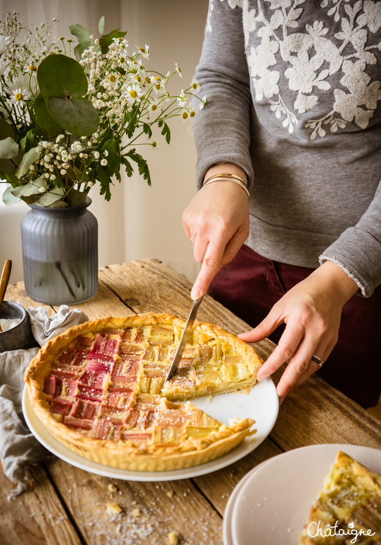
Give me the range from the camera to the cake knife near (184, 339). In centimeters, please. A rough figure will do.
Around 81 centimeters.
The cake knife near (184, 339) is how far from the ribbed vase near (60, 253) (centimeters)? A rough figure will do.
Around 26 centimeters.
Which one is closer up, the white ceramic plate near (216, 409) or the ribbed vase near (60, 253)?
The white ceramic plate.
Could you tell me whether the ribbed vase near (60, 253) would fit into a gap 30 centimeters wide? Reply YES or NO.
YES.
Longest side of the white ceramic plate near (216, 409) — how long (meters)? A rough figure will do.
Around 0.27 meters.
